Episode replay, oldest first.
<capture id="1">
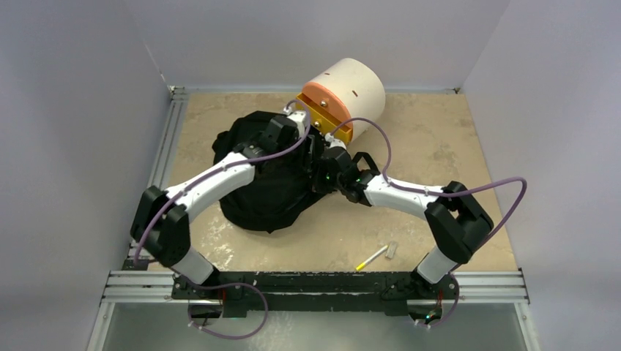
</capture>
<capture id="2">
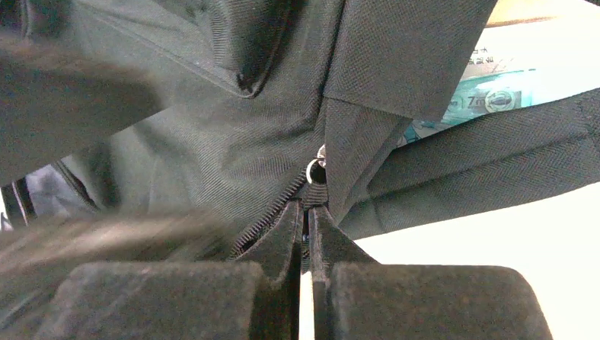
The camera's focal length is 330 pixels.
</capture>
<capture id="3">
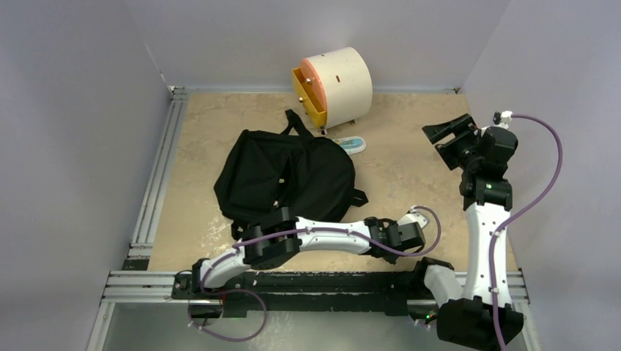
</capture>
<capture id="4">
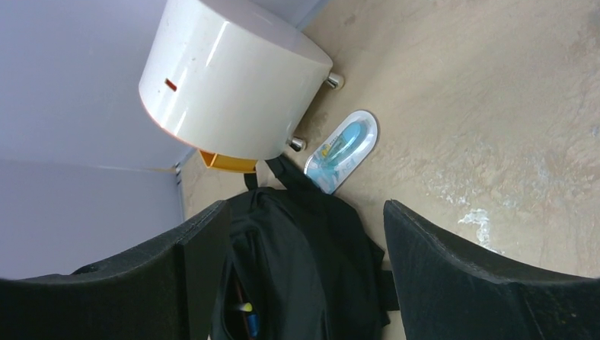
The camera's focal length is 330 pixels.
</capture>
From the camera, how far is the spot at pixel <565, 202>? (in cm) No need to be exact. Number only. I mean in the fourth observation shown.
29
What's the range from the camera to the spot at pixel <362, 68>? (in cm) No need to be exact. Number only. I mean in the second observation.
13
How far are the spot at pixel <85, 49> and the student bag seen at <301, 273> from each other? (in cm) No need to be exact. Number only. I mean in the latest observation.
53
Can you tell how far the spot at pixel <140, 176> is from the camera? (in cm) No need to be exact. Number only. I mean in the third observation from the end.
27
